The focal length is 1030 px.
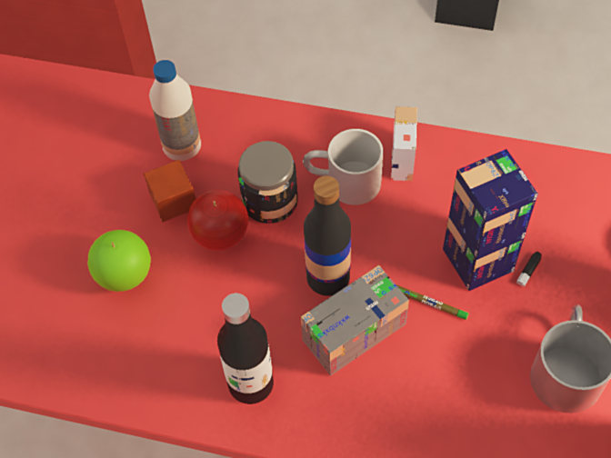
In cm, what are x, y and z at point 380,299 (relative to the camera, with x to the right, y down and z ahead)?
(9.5, 9.0, 131.6)

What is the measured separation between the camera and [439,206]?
147.1 centimetres

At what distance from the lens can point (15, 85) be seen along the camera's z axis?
1.603 m

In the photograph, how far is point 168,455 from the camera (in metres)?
2.228

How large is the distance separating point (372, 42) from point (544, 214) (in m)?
1.421

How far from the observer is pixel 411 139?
1431 mm

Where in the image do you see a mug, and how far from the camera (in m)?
[573,364], 1.342 m

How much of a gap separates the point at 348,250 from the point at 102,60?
4.096 ft

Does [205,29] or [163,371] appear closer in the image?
[163,371]

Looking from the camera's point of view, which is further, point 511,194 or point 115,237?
point 115,237

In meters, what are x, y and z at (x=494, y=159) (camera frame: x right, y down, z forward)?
(0.230, -0.085, 1.266)

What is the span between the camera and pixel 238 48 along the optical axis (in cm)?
278.9

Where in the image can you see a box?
(404, 144)

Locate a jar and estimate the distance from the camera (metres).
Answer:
(267, 182), 1.380 metres

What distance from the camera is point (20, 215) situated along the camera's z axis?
4.866 ft

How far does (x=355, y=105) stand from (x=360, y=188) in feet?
4.171

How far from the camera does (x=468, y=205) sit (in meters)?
1.273

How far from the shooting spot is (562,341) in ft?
4.380

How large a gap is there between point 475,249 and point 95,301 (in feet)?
1.703

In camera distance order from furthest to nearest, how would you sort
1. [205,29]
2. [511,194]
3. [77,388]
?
[205,29] → [77,388] → [511,194]

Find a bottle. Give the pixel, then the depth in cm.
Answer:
(327, 240), 127.9 cm
